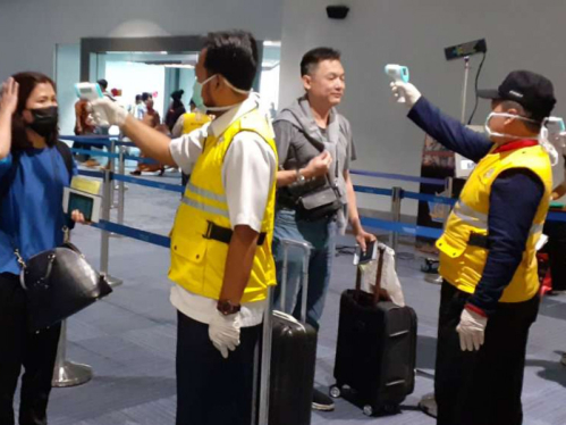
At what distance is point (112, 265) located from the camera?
6.98 meters

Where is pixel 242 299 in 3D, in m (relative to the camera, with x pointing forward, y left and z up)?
(2.27, 0.12, -0.26)

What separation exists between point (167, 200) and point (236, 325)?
1008cm

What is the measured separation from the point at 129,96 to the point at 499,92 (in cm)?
1731

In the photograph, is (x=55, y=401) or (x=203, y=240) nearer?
(x=203, y=240)

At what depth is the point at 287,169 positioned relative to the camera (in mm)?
3488

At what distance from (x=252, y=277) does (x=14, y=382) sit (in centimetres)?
113

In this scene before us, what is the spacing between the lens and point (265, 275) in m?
2.36

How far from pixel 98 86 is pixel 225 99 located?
0.47 meters

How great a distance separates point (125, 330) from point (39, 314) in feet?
7.79

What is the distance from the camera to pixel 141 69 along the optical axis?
63.1 feet

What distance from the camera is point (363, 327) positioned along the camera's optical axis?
12.4 ft

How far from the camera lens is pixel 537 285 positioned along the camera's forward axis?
2.88m

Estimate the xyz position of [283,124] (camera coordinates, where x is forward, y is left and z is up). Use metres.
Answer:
(3.47, 0.00, 0.41)

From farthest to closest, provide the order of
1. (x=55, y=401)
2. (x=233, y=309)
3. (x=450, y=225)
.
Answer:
(x=55, y=401)
(x=450, y=225)
(x=233, y=309)

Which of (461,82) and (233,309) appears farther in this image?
(461,82)

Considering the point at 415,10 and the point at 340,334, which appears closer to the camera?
the point at 340,334

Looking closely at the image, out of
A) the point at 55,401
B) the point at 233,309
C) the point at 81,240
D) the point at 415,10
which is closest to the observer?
the point at 233,309

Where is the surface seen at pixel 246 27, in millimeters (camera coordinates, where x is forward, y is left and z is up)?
(14578, 710, 3607)

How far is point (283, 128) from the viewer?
3457 mm

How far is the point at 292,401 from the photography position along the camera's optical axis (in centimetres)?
292

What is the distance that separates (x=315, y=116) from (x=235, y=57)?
142 centimetres

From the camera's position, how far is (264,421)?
8.59 ft
